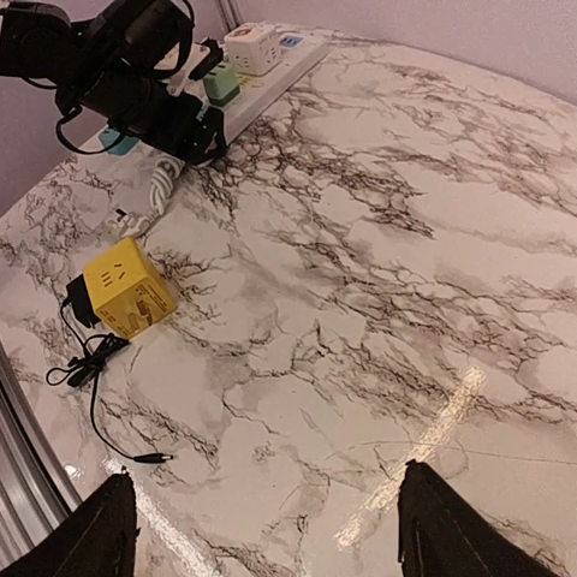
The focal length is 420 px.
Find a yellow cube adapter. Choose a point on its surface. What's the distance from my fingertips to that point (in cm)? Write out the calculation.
Where the fingertips would meet: pixel (262, 495), depth ≈ 9.4 cm
Yellow cube adapter: pixel (130, 297), depth ≈ 34.4 cm
Ahead = object depth - fingertip depth = 34.4 - 9.4 = 25.0 cm
Right of the fingertips ≈ -11.1 cm
Down from the fingertips ≈ -4.2 cm
Straight-line distance = sqrt(ahead^2 + right^2 + down^2) = sqrt(25.0^2 + (-11.1)^2 + (-4.2)^2) = 27.7 cm
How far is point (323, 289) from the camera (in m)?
0.355
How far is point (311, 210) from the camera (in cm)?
40.7
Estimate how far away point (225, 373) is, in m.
0.337
